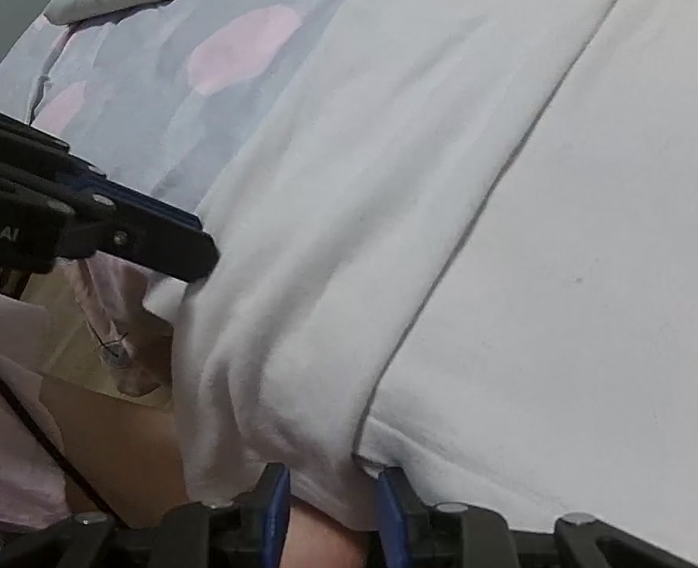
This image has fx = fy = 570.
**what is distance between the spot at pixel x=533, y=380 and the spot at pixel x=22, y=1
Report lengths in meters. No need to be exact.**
Roughly 1.54 m in a straight line.

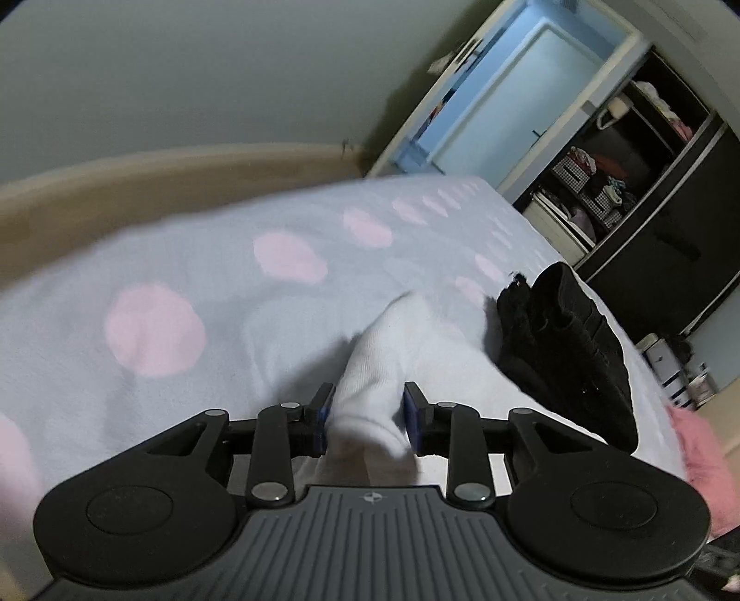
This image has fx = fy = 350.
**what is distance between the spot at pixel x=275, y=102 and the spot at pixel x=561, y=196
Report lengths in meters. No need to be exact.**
Roughly 2.05 m in a straight line.

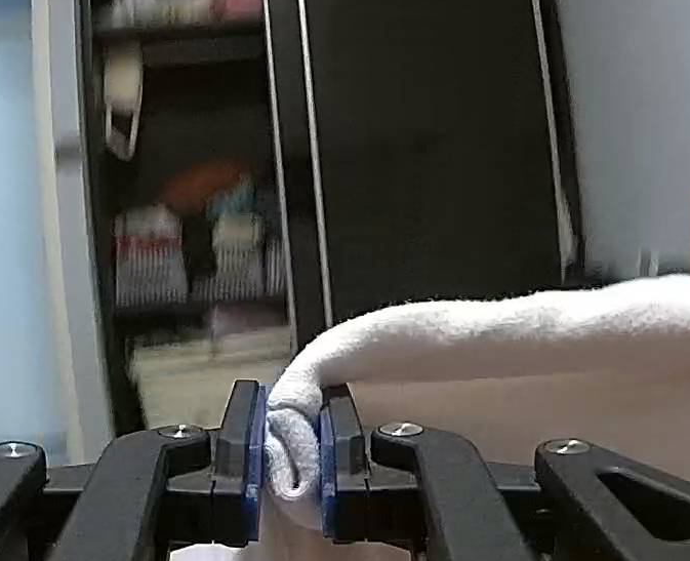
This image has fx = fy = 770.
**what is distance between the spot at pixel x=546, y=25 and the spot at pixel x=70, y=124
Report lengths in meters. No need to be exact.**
Roughly 1.78 m in a straight line.

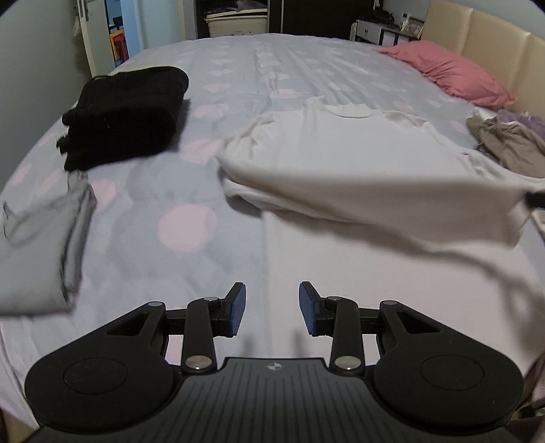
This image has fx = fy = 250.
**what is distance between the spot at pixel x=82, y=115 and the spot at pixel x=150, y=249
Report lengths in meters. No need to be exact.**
Roughly 0.27 m in a straight line.

